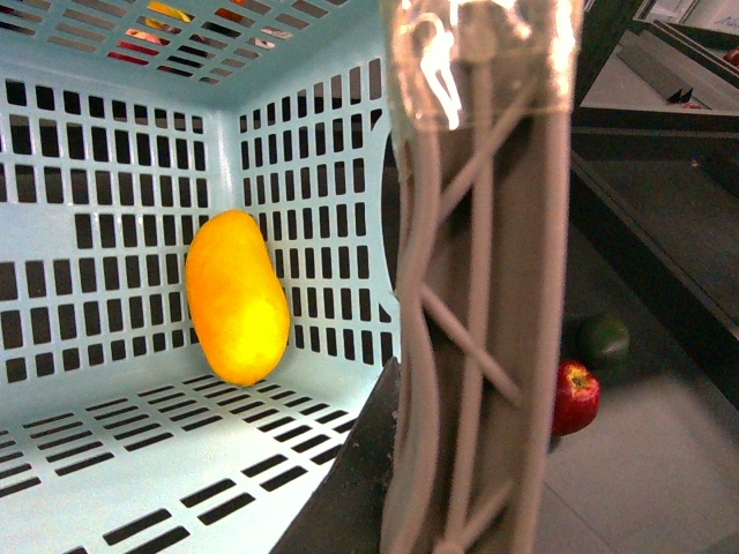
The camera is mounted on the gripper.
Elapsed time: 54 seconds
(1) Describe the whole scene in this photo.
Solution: A pale blue plastic basket with slotted walls holds an elongated yellow-orange item. A ribbed, brownish gripper finger with clear tape on it cuts down through the middle of the view. To the right, a shiny red round item and a dark green one rest on a dark grey surface.
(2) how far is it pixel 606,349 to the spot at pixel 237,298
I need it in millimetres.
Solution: About 547 millimeters
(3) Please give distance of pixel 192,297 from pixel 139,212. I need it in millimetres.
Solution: About 64 millimeters
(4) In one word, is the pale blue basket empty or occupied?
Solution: Occupied
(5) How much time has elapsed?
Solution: The elapsed time is 54 seconds.
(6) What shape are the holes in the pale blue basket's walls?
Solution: The holes are roughly rectangular with rounded corners.
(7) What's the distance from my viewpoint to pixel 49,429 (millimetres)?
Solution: About 249 millimeters
